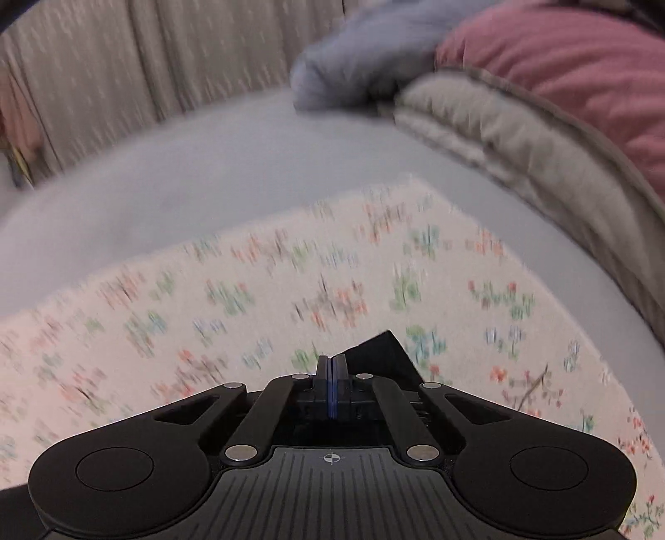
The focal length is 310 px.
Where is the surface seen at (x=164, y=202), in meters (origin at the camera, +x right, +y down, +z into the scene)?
(-0.230, -0.117, 0.366)

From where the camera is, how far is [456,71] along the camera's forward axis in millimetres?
330

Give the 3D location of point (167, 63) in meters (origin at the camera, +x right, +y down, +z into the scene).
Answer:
(-0.938, -1.274, 1.216)

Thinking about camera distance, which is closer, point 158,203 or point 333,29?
point 158,203

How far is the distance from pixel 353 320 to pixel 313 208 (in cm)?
14.7

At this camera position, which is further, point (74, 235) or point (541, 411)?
point (74, 235)

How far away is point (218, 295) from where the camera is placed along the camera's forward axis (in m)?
0.23

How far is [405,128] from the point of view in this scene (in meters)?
0.44

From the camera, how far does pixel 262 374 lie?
0.18 m

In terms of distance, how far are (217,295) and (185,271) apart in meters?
0.05

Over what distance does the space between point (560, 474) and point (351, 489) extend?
0.04 meters

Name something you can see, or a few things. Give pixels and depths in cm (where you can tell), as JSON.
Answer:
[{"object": "blue blanket", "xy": [353, 71], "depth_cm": 42.8}, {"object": "floral sheet", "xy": [249, 299], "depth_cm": 22.7}, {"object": "pants", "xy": [385, 353]}]

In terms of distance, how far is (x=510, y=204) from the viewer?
0.27 meters

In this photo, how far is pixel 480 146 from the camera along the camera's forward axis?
1.028ft

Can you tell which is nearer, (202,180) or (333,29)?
(202,180)

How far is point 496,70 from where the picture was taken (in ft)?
0.80

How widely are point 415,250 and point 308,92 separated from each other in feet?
1.59

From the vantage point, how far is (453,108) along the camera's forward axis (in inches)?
12.99
